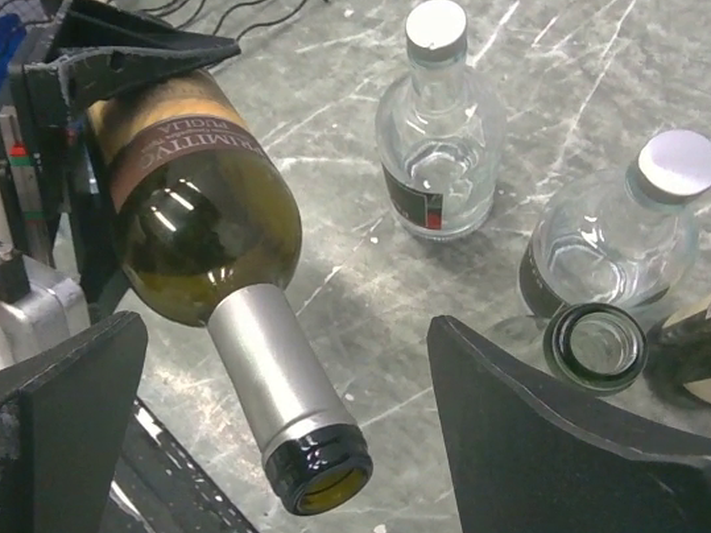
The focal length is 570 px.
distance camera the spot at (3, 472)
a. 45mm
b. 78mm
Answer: b.
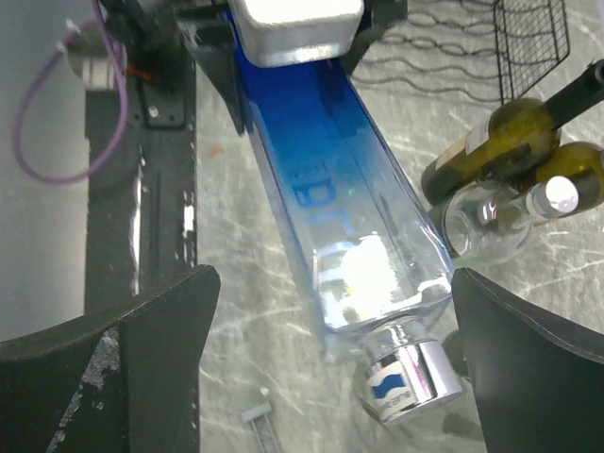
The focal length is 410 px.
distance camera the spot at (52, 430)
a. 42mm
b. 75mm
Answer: b.
